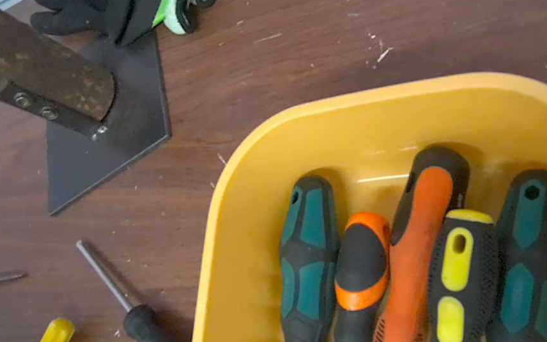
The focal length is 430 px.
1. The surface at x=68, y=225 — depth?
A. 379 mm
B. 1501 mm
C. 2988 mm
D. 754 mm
A
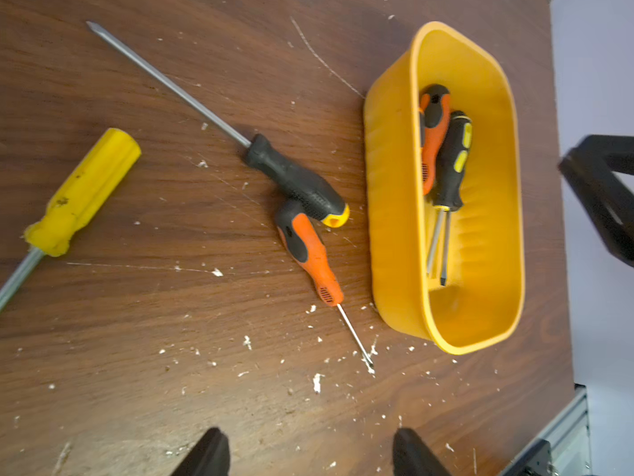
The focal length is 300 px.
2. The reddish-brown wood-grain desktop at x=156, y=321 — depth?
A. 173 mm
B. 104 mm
A
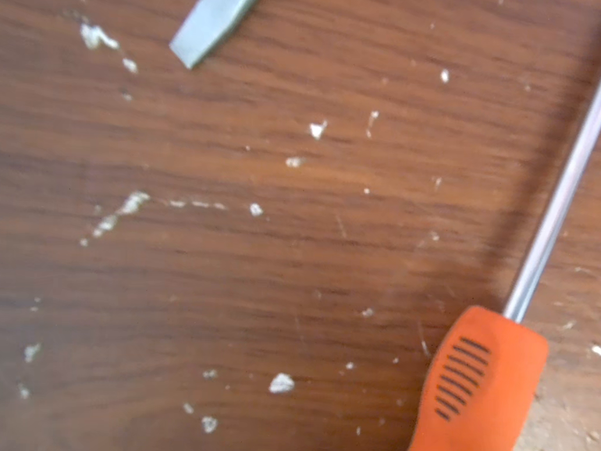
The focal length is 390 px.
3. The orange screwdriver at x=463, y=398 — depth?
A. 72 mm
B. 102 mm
A
